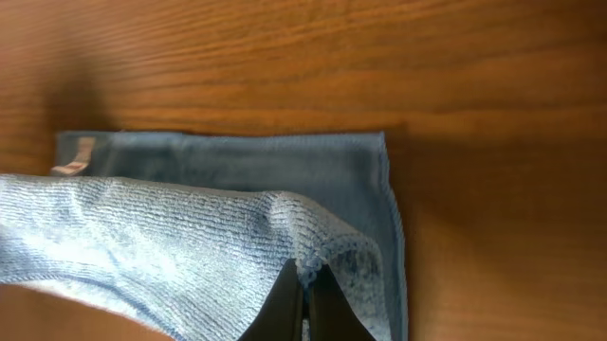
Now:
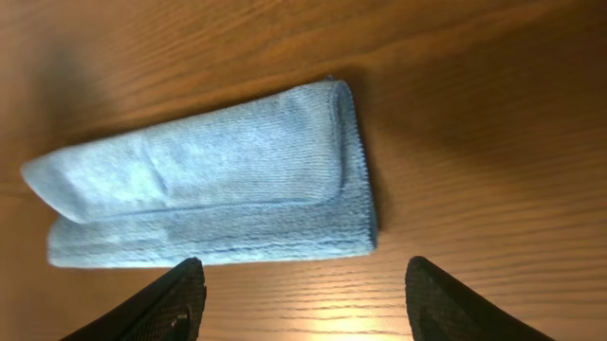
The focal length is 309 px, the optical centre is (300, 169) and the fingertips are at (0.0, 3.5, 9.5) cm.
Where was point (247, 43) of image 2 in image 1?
[294, 64]
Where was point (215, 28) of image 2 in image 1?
[260, 41]
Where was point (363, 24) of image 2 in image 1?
[441, 78]
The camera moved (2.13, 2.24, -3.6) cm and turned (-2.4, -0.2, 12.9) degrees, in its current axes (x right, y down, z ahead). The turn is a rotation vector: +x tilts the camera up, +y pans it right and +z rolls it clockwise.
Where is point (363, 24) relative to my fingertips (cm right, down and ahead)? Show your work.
In image 1: (441, 78)
Lens distortion: small
Without the rotation = (441, 78) rotated by (2.4, 0.2, -12.9) degrees = (419, 34)
Shift in x = 419 - 363 = 56 px
Pixels from centre = 419 - 300 = 119 px
Depth = (focal length * move right - pixels from centre * move ahead) / shift = (309 * 2.13 - 119 * (-3.6)) / 56 = (658.17 - (-428.4)) / 56 = 1086.57 / 56 = 19.4 cm
Right of the camera ≈ 4.0 cm
Down from the camera ≈ -9.3 cm
From the fingertips = (right, down, depth) - fingertips = (4.0, -9.3, 19.4) - (0.0, 3.5, 9.5) = (4.0, -12.8, 9.9) cm
Would closing now pinch that exact spot? no
